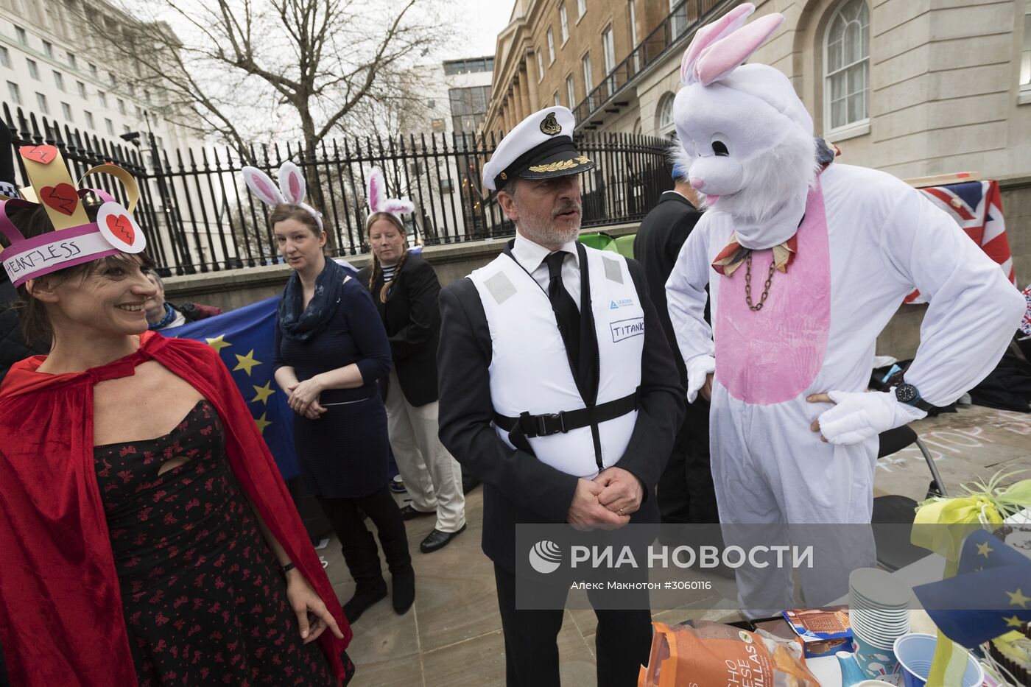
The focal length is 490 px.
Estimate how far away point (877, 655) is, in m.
1.19
